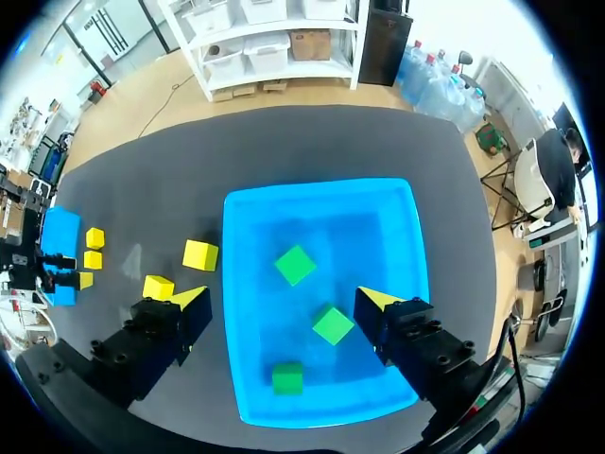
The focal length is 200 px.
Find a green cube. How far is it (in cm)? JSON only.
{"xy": [295, 264], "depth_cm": 18.3}
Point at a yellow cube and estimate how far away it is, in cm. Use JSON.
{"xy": [200, 255], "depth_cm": 20.1}
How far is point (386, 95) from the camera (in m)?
1.15
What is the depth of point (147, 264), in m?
0.23
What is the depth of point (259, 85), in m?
1.27
